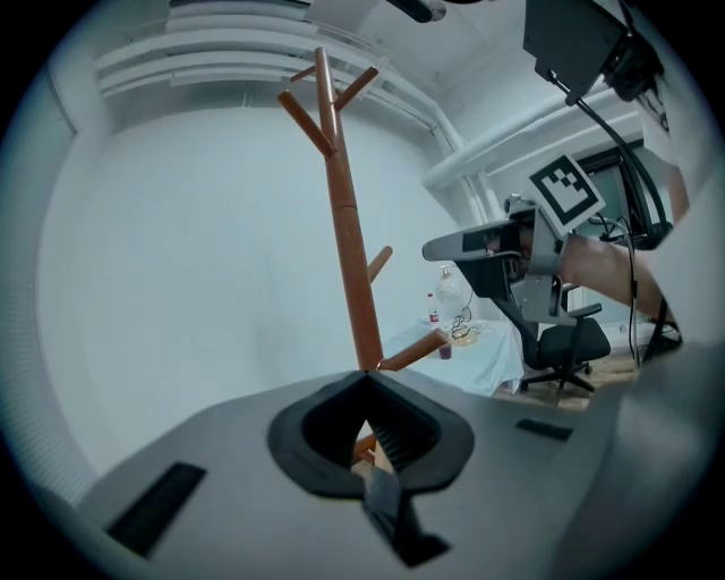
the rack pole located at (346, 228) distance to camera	19.1 cm.
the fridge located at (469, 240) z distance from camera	Not in view.
